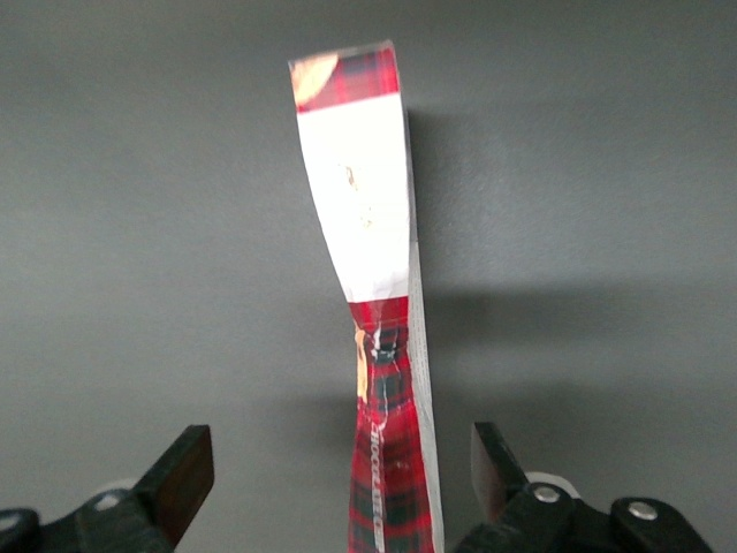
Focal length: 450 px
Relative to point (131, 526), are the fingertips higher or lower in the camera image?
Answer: higher
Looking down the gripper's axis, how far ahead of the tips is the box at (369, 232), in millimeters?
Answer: 16 millimetres
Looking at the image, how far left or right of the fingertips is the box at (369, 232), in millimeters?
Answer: right: 11 millimetres
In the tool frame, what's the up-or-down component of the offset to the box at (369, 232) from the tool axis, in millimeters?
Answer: up: 70 millimetres
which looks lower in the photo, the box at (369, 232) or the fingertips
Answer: the fingertips
